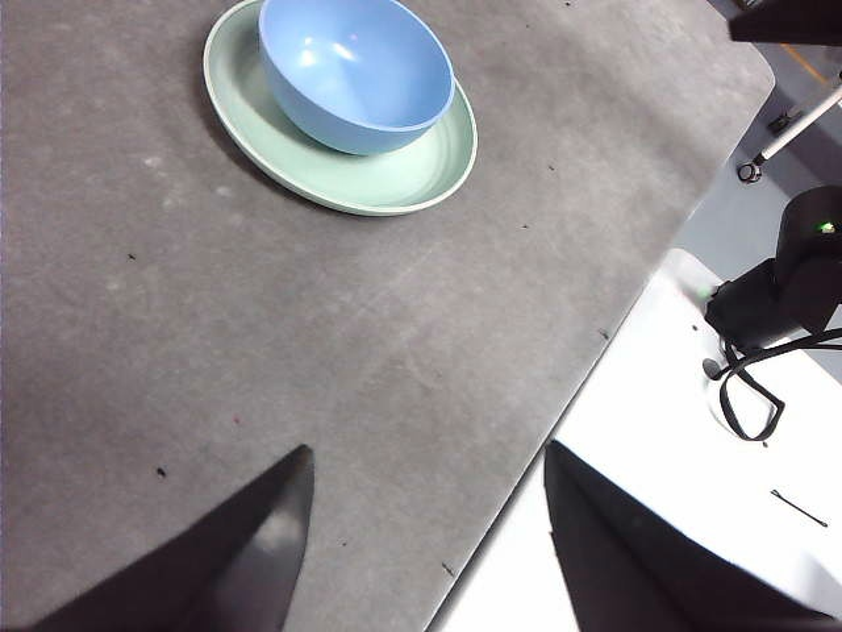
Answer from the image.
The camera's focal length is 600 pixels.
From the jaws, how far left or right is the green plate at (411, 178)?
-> Left: 1.6 centimeters
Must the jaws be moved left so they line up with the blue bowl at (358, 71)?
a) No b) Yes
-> b
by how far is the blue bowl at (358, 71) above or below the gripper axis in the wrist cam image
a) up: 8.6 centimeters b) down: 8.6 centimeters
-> a
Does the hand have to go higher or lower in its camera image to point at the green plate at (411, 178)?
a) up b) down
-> a
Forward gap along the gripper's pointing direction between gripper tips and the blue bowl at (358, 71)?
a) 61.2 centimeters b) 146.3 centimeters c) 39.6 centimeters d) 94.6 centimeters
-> c
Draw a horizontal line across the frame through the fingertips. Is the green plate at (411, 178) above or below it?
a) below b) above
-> b
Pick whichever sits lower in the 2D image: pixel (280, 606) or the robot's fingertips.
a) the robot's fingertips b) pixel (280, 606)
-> b
